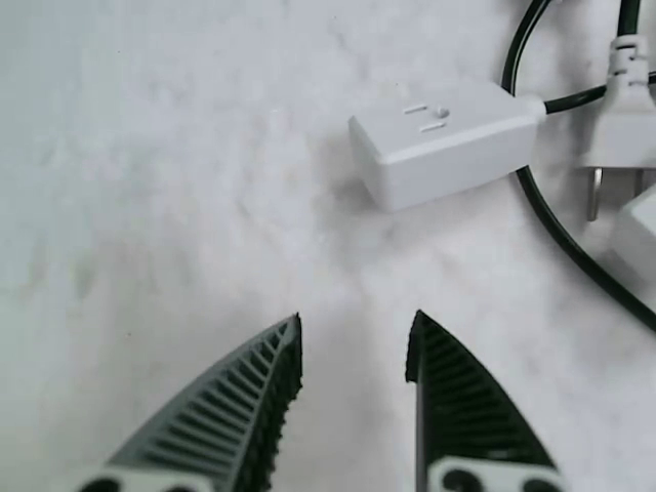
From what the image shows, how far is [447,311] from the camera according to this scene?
0.132m

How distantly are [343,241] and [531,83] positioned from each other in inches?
2.84

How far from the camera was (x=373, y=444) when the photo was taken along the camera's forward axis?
130mm

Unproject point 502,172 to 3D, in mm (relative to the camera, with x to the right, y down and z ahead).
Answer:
(50, -18, 126)

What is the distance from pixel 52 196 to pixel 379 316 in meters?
0.124

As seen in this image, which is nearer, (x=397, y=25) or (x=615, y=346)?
(x=615, y=346)

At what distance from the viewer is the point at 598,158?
0.126 meters

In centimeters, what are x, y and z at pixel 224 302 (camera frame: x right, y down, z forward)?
(-2.9, 2.0, 14.7)

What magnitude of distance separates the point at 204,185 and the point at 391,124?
0.067 metres

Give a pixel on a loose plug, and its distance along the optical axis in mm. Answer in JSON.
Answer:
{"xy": [626, 114], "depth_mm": 124}

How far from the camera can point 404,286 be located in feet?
0.445

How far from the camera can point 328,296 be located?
0.140 metres

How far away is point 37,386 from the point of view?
15.6 cm

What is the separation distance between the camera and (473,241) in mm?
134

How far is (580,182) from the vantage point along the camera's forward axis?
13.1cm

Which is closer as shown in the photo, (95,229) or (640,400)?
(640,400)

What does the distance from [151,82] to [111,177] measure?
37 mm

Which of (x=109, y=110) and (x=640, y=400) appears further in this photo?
(x=109, y=110)
